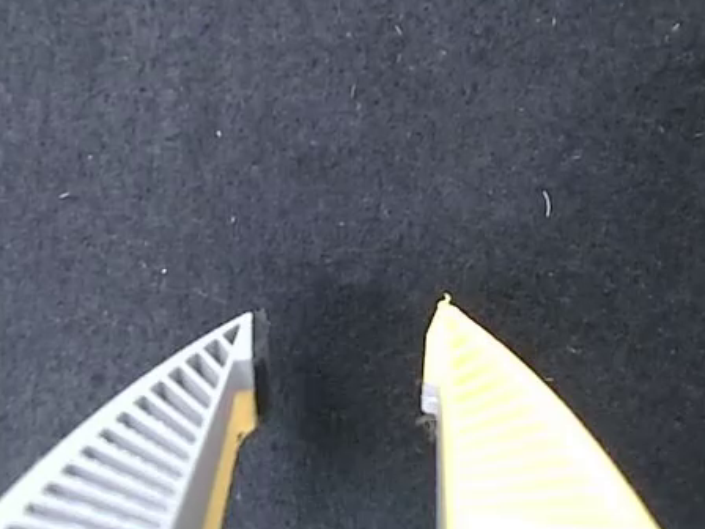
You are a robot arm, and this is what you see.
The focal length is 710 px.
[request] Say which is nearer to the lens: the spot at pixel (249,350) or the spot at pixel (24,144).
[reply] The spot at pixel (249,350).
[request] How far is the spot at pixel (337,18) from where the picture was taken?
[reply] 15 centimeters.
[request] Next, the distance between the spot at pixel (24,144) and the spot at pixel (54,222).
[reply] 2 centimeters.
